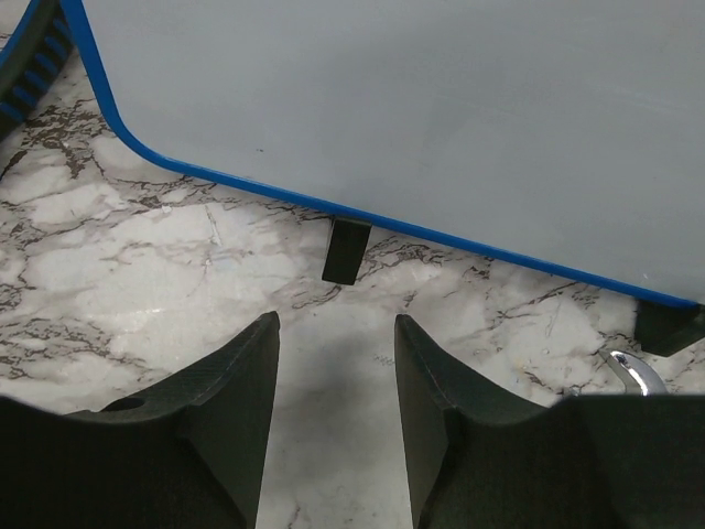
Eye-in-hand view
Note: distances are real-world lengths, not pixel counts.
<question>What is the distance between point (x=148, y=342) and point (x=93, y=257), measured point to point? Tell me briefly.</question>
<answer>They're about 4.0 cm apart.</answer>
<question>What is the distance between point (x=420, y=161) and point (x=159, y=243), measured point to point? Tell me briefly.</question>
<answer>They're about 10.7 cm apart.</answer>
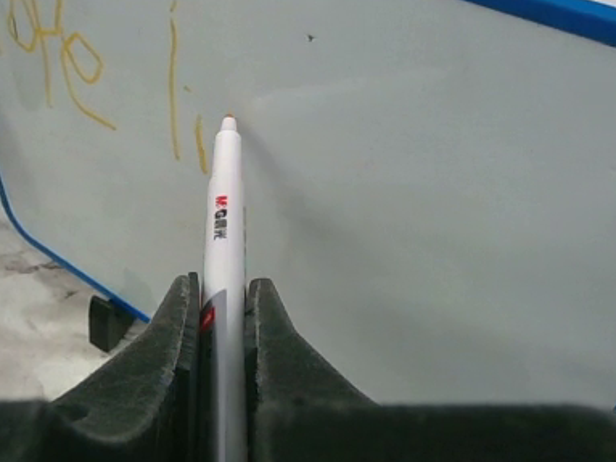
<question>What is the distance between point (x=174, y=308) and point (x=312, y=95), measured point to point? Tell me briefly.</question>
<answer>They're about 9.2 cm apart.</answer>
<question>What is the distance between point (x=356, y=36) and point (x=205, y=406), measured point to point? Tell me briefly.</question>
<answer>They're about 10.8 cm apart.</answer>
